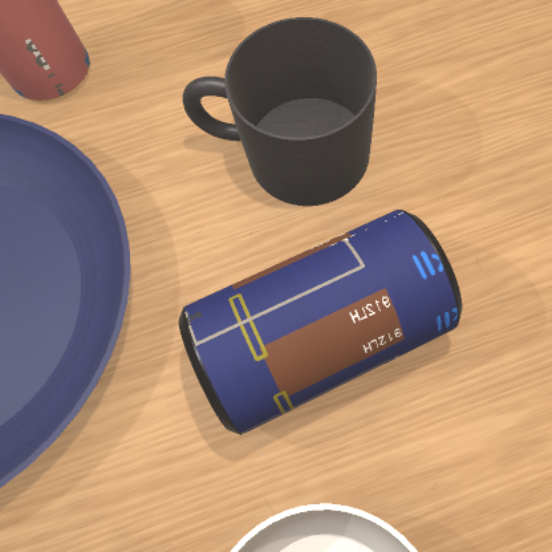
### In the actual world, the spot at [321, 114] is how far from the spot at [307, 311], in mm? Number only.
157

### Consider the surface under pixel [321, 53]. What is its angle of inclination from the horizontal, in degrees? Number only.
89

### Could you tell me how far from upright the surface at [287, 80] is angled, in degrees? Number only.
1

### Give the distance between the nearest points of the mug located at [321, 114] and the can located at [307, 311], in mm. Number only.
38

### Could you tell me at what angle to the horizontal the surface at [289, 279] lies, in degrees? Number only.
26

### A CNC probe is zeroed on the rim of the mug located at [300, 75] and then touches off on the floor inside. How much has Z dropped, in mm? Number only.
64

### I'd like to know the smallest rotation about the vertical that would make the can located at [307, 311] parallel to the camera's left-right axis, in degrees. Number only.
24

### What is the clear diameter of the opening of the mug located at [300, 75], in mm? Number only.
74

